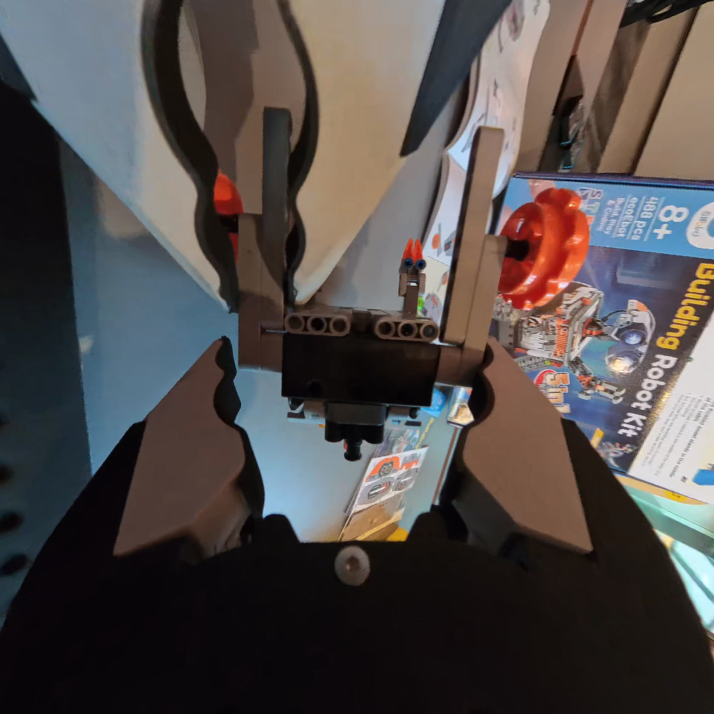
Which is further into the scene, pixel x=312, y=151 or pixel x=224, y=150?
Pixel x=224, y=150.

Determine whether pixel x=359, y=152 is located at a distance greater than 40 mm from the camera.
Yes.

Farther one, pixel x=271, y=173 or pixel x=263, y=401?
Pixel x=263, y=401.

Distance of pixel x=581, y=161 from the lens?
Roughly 3041 mm.

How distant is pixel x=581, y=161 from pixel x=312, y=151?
Roughly 4228 mm.

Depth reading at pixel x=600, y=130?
Roughly 3121 mm.

